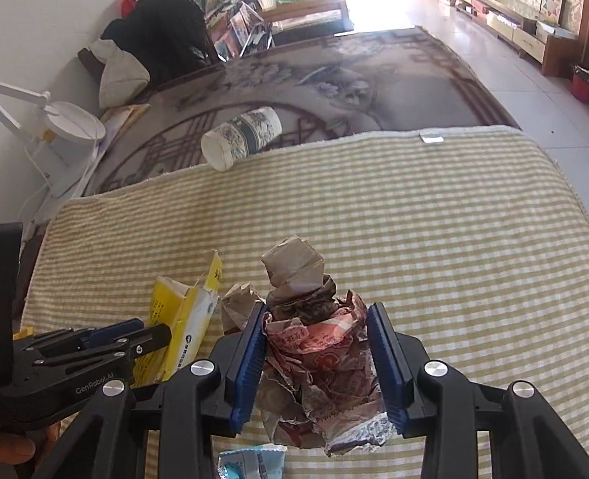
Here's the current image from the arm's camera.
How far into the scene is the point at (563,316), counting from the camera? It's about 167 mm away.
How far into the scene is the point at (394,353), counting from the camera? It's about 79 mm away.
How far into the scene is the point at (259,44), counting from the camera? It's about 1318 mm away.
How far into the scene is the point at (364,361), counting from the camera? It's about 107 mm away.
